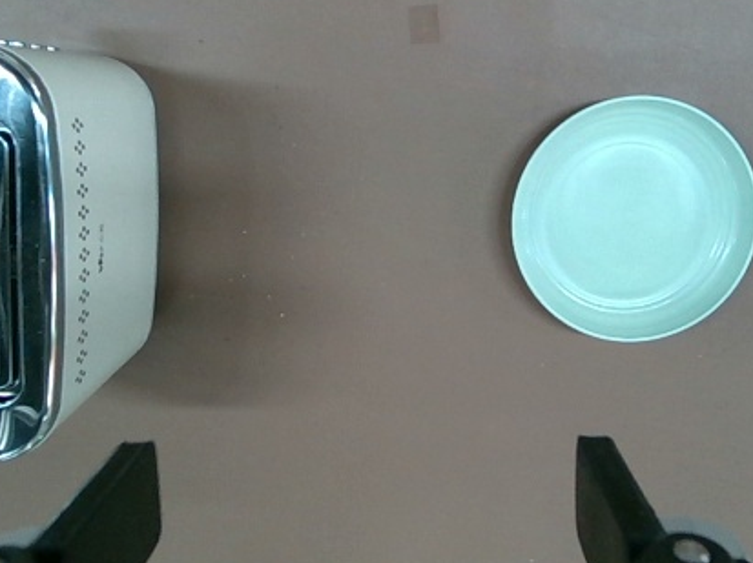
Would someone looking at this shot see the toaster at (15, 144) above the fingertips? yes
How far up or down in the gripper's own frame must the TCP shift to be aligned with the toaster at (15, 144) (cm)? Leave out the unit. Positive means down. -6.6
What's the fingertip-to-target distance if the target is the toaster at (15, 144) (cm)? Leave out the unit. 31.6
